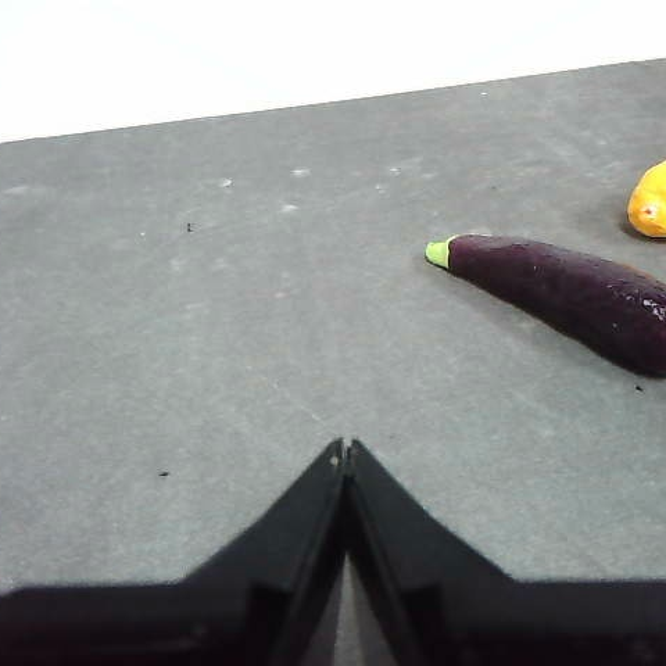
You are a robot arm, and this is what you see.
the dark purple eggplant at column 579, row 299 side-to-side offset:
Right by 11.5cm
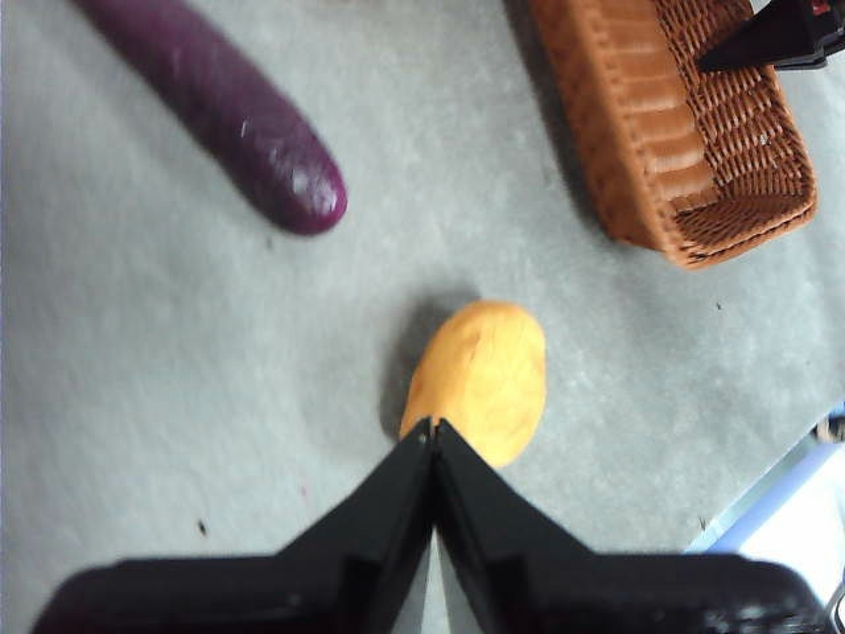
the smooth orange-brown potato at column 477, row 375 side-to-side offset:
Right by 2.0cm
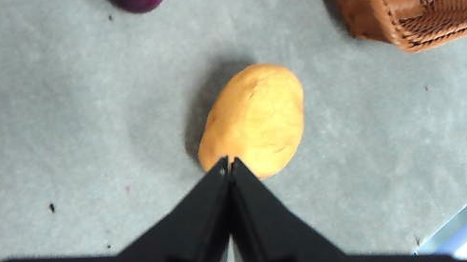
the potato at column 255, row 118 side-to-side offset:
Right by 1.6cm
